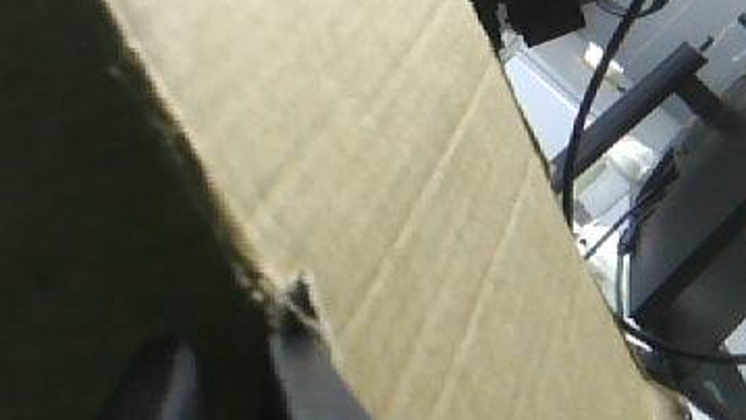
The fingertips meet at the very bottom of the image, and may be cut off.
Relative to my fingertips, how far to the side is the box at [34, 25]?
[A] 0.022 metres left
[B] 0.022 metres right
Answer: A
In the gripper frame, how far must I translate up or down so I'm aligned with the box at [34, 25]?
[A] 0.045 metres up
[B] 0.045 metres down
Answer: A
